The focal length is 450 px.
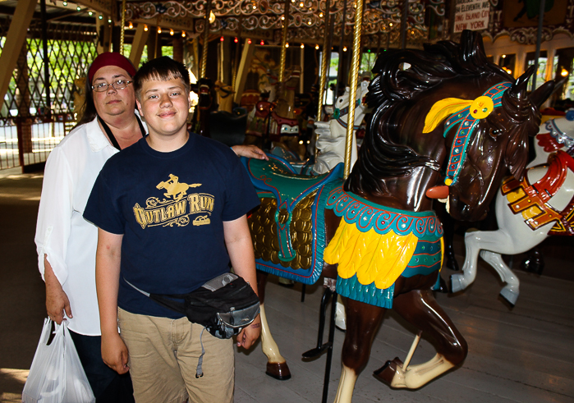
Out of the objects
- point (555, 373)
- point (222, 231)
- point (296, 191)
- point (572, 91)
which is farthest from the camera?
point (572, 91)

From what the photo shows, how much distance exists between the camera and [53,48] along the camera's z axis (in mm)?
18453

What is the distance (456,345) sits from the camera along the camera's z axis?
1.86m

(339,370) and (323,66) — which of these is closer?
(339,370)

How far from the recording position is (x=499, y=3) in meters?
6.12

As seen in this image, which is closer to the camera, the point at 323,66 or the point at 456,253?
the point at 323,66

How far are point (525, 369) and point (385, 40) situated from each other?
1107cm

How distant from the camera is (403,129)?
175cm

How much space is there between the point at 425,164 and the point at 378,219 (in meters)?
0.28

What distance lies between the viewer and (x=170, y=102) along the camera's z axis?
1.33m

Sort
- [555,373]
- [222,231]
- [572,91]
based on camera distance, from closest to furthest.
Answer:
[222,231] → [555,373] → [572,91]

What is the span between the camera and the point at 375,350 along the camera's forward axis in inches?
115

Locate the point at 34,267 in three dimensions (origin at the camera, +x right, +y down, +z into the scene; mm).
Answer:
(-2423, 637, 4266)

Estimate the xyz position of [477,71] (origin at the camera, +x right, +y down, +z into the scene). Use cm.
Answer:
(72, -49, 168)

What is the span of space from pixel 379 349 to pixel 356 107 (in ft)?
6.09

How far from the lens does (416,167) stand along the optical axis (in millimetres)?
1738

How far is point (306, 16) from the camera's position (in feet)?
27.7

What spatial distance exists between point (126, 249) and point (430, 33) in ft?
14.7

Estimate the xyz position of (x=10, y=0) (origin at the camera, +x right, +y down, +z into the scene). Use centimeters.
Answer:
(-745, -542, 1198)

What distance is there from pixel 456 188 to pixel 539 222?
1.90 metres

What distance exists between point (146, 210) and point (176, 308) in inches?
12.5

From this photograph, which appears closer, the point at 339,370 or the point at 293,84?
the point at 339,370

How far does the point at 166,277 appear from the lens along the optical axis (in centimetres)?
138
